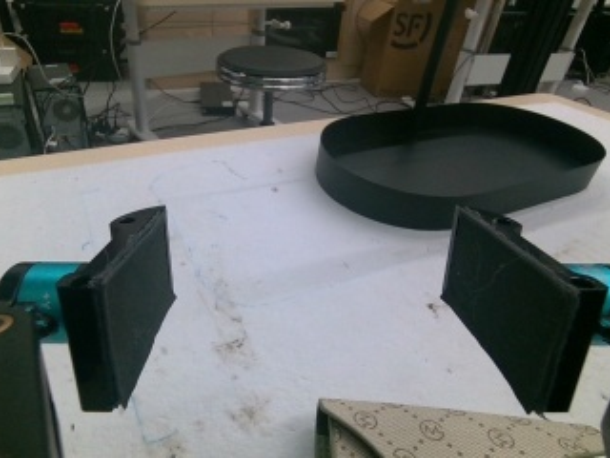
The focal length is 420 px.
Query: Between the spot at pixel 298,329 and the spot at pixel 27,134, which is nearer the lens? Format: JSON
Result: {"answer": "spot at pixel 298,329"}
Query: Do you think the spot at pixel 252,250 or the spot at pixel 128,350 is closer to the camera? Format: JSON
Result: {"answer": "spot at pixel 128,350"}
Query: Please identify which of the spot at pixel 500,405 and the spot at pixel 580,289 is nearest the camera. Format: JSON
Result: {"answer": "spot at pixel 580,289"}
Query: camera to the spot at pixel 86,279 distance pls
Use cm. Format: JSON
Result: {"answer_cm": 6.8}
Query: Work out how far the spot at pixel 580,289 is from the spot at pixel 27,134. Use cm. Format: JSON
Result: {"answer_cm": 146.4}
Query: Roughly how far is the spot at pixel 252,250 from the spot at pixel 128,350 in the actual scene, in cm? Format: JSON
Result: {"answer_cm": 19.9}
